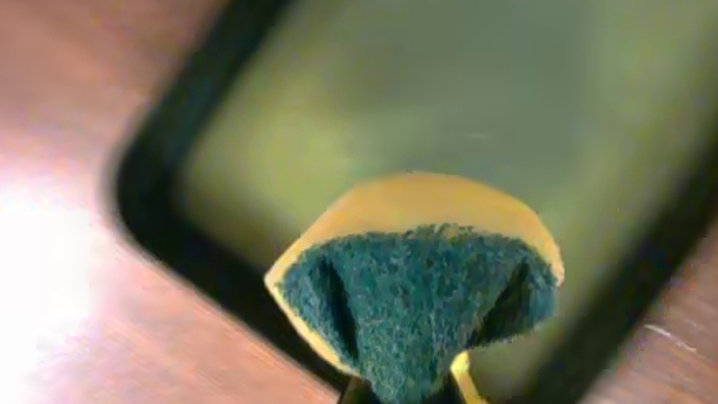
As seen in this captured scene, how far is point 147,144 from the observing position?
0.23 metres

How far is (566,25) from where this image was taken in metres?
0.21

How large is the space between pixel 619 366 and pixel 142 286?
0.687 feet

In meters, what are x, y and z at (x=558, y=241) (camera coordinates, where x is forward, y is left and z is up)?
(0.217, -0.083, -0.016)

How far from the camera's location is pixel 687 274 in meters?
0.21

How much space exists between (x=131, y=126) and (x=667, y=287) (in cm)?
24.0

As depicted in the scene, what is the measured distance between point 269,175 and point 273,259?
3.6cm

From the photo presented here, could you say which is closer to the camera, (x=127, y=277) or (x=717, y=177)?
(x=717, y=177)

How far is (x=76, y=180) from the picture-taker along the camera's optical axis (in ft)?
0.81

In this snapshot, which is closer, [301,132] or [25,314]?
[301,132]

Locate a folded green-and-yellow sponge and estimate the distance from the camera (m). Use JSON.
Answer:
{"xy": [415, 299], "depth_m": 0.078}

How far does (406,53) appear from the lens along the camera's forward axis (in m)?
0.22

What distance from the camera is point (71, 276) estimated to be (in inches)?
9.77

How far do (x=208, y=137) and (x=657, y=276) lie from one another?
0.20 meters

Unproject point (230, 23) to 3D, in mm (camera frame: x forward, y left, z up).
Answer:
(231, 54, 76)

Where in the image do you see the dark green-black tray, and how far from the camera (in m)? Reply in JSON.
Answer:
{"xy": [187, 140], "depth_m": 0.231}

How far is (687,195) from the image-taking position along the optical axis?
0.21 m

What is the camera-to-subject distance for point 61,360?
251mm
